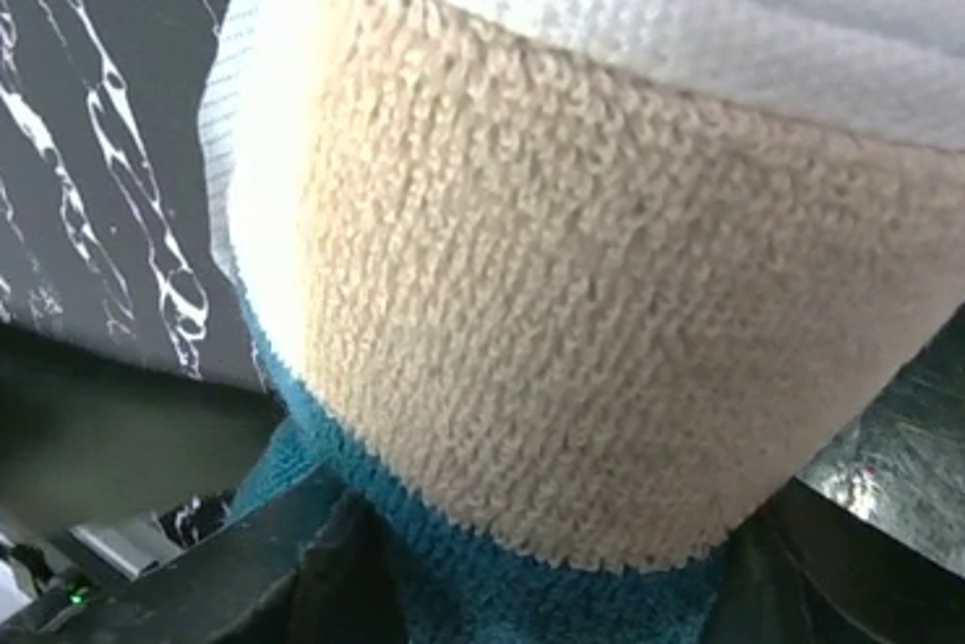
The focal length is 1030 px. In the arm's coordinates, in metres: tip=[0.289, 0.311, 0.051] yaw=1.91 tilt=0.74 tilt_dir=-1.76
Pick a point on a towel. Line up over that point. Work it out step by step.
Towel: at (676, 37)
Where the gripper would land: (702, 307)
Gap right in the image ≈ 0.043 m, ignoring height (the point only appears left of the landing spot because of the viewpoint)
Gap up in the image ≈ 0.073 m
Image right, in the arm's axes = (cos(yaw), sin(yaw)) = (cos(1.91), sin(1.91)) = (-0.333, 0.943)
Image up, in the arm's axes = (-sin(yaw), cos(yaw)) = (-0.943, -0.333)
Move = gap right · image right + gap up · image up = 0.043 · (-0.333, 0.943) + 0.073 · (-0.943, -0.333) = (-0.083, 0.016) m
Goal = tip + move = (0.289, 0.311) + (-0.083, 0.016) = (0.206, 0.327) m
Distance to move = √((-0.083)² + 0.016²) = 0.085 m
Lined up already (within 0.02 m)? 0.085 ≥ 0.02, so no
